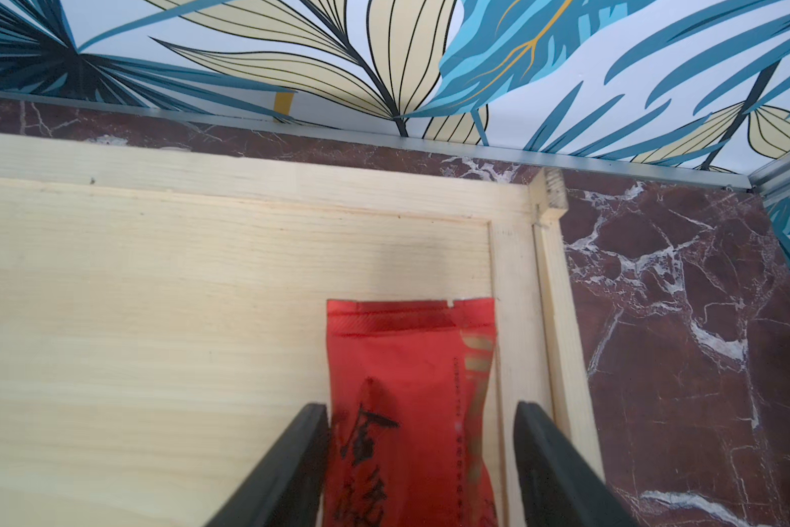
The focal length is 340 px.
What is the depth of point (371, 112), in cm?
42.0
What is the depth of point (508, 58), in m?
0.352
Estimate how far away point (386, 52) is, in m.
0.349
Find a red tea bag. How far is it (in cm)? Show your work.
Position in the image: (426, 489)
Opposite edges: (332, 415), (482, 415)
Size in pixels = 482 - 332 = 150 px
Actual size ≈ 3.9 cm
Depth = focal length * actual size / size in pixels = 340 * 3.9 / 150 = 8.8 cm
